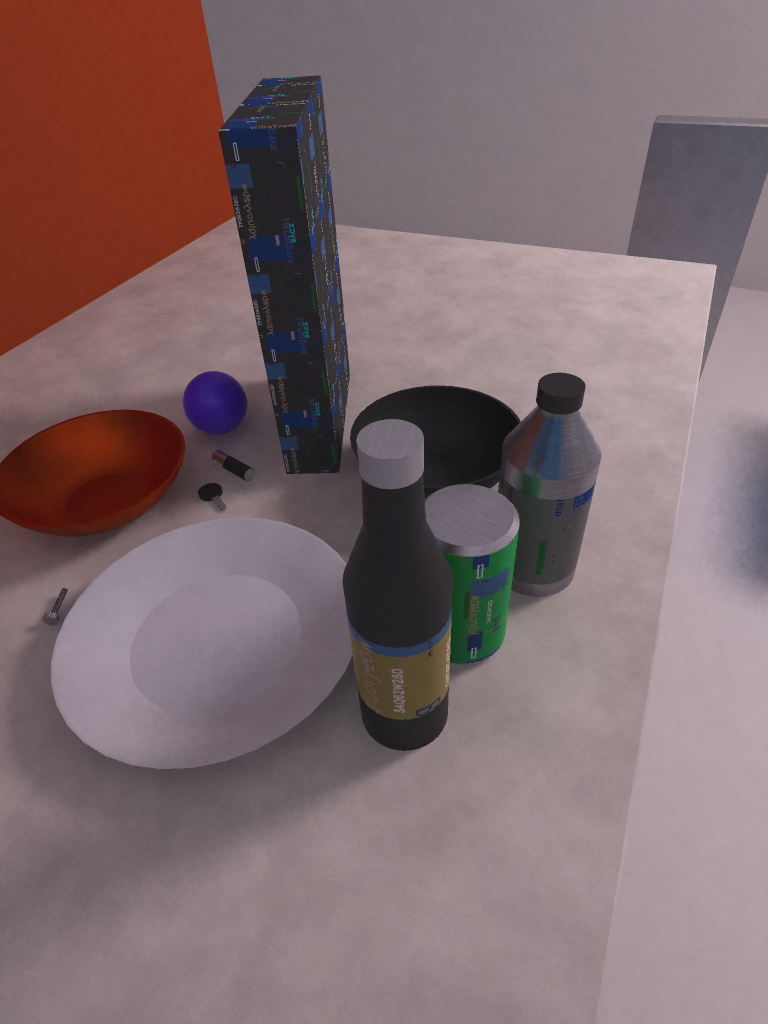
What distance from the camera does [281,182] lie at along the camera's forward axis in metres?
0.454

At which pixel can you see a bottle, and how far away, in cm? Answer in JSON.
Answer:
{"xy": [398, 594], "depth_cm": 32.0}

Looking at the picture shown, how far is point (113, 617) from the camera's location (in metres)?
0.499

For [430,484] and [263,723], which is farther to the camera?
[430,484]

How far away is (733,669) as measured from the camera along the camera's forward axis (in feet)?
4.577

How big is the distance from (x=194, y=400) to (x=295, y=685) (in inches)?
13.19

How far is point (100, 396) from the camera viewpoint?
0.764 m

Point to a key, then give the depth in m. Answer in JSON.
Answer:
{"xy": [212, 494], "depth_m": 0.614}

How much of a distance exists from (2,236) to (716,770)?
1477 millimetres

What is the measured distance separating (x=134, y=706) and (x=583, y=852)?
0.305 metres

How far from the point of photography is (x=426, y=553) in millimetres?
318

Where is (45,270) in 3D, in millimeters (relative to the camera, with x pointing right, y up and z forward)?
(-468, 334, 882)

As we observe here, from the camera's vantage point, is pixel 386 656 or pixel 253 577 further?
pixel 253 577

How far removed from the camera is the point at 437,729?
41.8 centimetres

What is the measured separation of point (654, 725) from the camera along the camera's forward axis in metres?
1.309

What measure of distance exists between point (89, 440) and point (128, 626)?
0.806ft

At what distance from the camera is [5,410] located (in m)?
0.751

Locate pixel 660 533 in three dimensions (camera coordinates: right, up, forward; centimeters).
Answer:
(23.9, -1.9, 55.2)

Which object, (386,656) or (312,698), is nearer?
(386,656)
